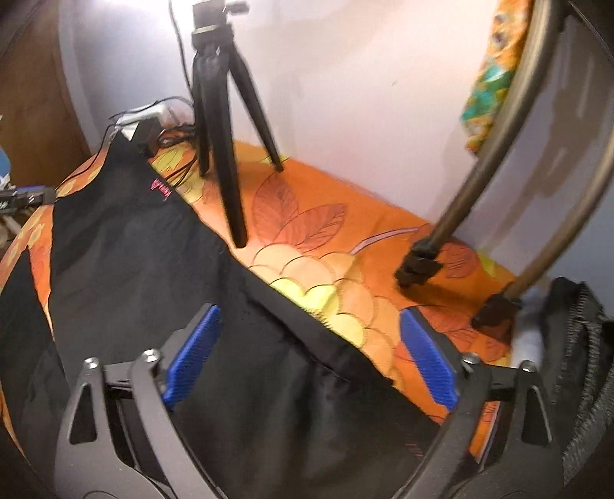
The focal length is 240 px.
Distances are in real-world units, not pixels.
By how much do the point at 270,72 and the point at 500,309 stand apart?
329 millimetres

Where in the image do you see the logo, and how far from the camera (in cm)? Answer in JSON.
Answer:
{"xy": [163, 190], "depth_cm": 20.7}

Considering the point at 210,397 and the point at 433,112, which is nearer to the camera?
the point at 210,397

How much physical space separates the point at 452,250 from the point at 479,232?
1.52 inches

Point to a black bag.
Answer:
[583, 346]

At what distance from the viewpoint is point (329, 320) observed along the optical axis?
0.533ft

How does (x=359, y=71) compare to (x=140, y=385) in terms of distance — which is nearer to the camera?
(x=140, y=385)

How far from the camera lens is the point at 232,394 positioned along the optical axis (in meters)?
0.120

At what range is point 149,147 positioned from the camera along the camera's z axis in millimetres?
284

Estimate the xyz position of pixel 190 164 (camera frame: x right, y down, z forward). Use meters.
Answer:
(-0.149, -0.105, 0.265)

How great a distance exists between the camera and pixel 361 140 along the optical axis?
22.7 cm

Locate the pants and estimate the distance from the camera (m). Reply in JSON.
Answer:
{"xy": [134, 261], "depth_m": 0.154}

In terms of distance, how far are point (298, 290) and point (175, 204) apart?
5.49 inches

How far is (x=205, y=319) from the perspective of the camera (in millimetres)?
96

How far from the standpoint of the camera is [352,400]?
12.5cm

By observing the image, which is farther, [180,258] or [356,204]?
[356,204]

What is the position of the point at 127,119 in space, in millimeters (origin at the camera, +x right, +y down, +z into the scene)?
(-310, -219, 276)

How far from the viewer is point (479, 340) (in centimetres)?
14.6

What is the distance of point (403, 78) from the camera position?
0.507 feet

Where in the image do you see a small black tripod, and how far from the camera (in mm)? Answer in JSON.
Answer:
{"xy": [219, 154], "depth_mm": 156}

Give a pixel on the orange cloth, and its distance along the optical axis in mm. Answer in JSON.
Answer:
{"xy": [345, 238], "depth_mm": 201}

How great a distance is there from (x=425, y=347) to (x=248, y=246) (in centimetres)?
15.4
